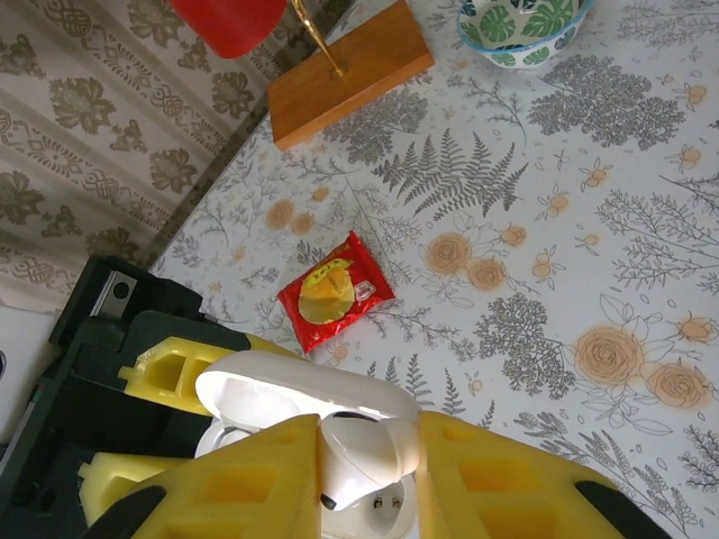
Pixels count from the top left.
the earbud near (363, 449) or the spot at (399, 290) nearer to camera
the earbud near (363, 449)
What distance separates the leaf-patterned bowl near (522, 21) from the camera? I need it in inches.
17 in
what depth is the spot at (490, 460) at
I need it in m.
0.07 m
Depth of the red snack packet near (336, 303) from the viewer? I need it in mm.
404 mm
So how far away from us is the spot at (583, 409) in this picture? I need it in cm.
29 cm
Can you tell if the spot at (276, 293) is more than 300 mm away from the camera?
yes
